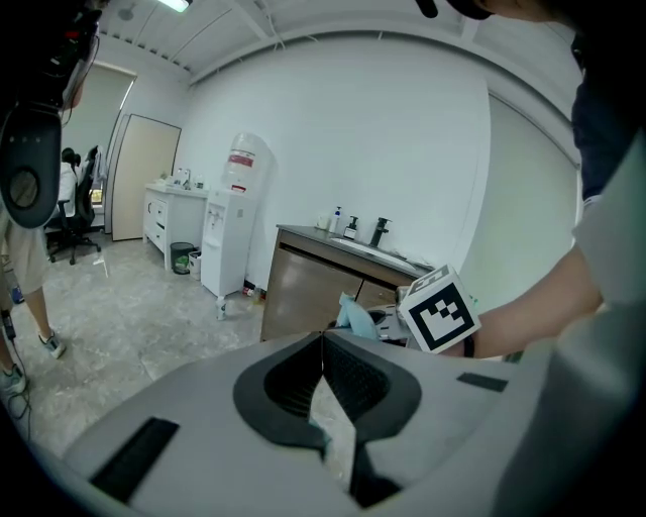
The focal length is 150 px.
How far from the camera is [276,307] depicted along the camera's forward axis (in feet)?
2.306

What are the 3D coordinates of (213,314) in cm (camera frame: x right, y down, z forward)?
(-81.2, 43.2, 96.3)

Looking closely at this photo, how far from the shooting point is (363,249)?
30.85 inches

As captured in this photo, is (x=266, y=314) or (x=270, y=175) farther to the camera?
(x=270, y=175)

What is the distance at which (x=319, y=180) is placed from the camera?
3.302ft

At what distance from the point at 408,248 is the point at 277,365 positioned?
1020 millimetres

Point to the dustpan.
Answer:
[353,314]

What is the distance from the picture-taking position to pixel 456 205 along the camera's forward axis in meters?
0.753

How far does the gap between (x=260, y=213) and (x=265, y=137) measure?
684 mm

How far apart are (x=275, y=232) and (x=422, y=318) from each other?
3.880 feet

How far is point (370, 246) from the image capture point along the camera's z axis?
2.999ft

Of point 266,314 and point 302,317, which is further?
point 266,314

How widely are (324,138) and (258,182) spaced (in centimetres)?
61.3

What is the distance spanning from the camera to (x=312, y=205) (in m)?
1.052

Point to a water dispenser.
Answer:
[230,227]

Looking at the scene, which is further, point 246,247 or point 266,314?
point 246,247

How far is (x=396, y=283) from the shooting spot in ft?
1.685

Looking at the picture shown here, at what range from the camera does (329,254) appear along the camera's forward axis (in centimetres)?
57.3

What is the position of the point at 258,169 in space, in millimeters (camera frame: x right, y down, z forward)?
(-503, -702, 1068)
